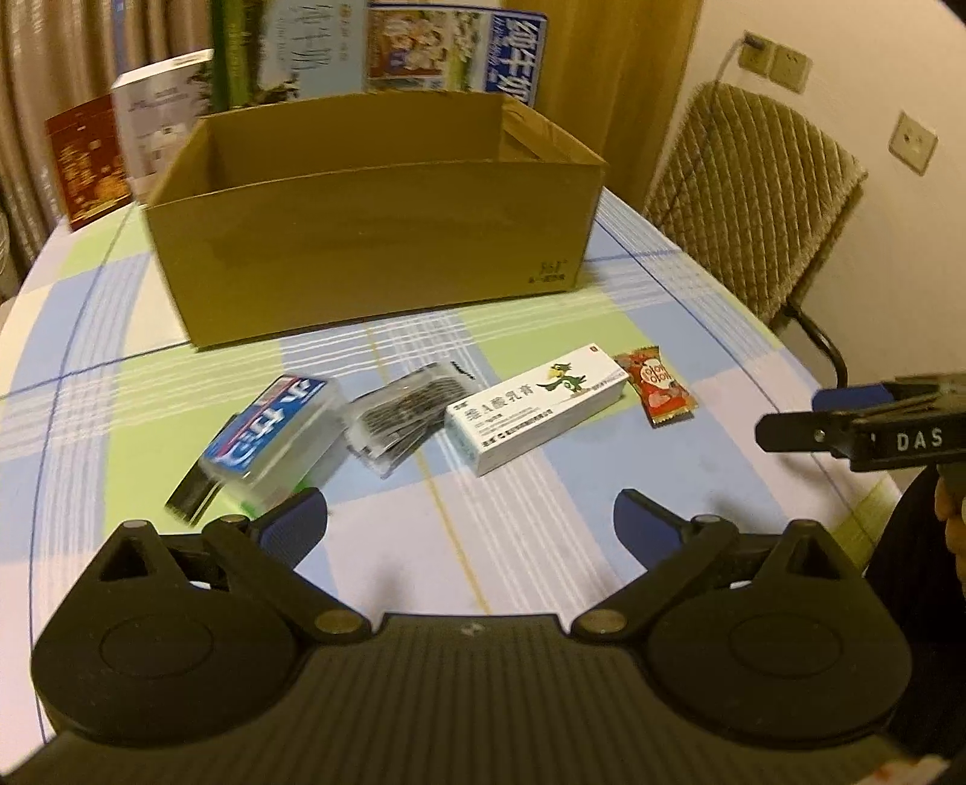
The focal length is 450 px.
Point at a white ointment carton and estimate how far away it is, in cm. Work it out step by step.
Pixel: (534, 407)
Edge pixels: (521, 374), (555, 437)
Span in pixels = √((555 − 521)² + (437 − 374)²) = 72 px
Physical span ≈ 4.6 cm
Depth = focal length × physical span / span in pixels = 450 × 4.6 / 72 = 28.8 cm
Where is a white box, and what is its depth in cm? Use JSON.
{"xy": [163, 115], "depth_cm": 38.2}
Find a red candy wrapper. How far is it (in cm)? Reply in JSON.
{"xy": [655, 383], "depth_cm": 30.8}
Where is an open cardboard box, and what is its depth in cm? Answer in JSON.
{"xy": [374, 229], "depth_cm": 28.4}
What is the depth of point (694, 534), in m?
0.088
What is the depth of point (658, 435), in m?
0.297
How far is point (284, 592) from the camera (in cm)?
6.6
